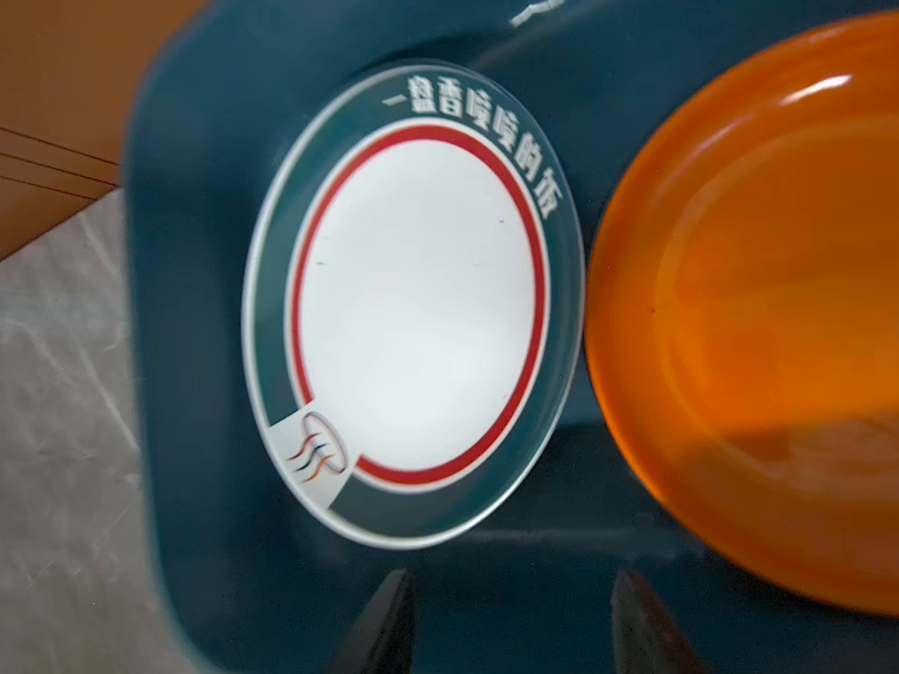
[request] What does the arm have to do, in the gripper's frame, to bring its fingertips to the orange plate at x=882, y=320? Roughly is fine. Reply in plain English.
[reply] The orange plate is 11 centimeters to the right, 3 centimeters up and 6 centimeters forward.
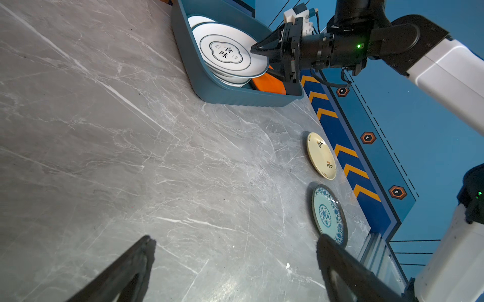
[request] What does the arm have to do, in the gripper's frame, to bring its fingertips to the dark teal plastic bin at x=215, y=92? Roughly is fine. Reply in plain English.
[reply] The dark teal plastic bin is 3 centimeters to the left, 3 centimeters up and 26 centimeters forward.
